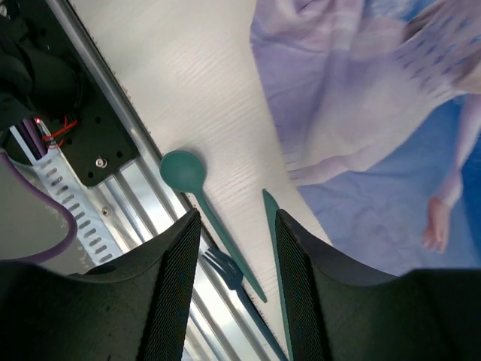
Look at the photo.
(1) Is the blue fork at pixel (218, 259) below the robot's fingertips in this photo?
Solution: Yes.
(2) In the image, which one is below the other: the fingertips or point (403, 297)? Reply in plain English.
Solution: Point (403, 297) appears below the fingertips in the image.
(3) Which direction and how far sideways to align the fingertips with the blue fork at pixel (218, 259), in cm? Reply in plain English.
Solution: The left/right displacement of the blue fork at pixel (218, 259) relative to the tool tip is 2.1 cm to the left.
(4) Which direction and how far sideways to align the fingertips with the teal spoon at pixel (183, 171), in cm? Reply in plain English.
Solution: The left/right displacement of the teal spoon at pixel (183, 171) relative to the tool tip is 5.4 cm to the left.
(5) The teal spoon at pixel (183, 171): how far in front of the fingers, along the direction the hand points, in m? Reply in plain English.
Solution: Counting only the direction the gripper points, the teal spoon at pixel (183, 171) is ahead of the jaw tips by 0.105 m.
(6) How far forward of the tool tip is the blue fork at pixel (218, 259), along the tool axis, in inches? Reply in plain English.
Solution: The axial distance from the jaws to the blue fork at pixel (218, 259) is 1.9 in.
